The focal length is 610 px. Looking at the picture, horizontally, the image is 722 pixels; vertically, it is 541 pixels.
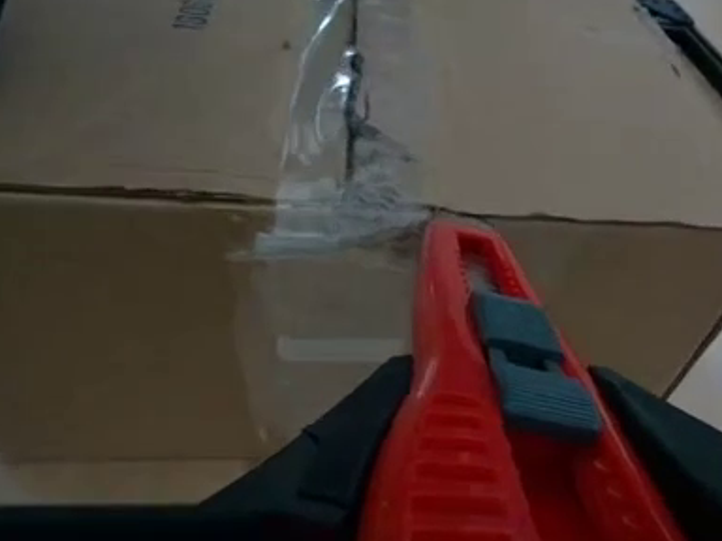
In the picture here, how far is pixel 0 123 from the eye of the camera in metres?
0.197

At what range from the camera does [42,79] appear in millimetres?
212

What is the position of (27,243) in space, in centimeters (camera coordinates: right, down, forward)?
(-9.6, -0.8, 19.2)

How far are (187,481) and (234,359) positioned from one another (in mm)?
96

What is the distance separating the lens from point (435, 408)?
0.238 ft

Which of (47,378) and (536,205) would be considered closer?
(536,205)

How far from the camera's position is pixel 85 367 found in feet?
0.790

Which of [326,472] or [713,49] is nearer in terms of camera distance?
[326,472]

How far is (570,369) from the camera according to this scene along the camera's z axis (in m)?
0.086

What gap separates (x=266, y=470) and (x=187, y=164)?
0.445ft

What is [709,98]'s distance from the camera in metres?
0.602

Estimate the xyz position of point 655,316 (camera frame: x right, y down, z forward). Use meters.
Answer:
(0.104, 0.016, 0.204)

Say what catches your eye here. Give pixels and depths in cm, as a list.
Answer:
- red box cutter [478, 434]: 6.8 cm

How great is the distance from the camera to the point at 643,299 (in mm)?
197

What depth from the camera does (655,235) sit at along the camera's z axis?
179 mm

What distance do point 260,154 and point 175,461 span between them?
0.181 m

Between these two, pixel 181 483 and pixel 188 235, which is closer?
pixel 188 235

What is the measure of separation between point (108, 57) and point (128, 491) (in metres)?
0.190
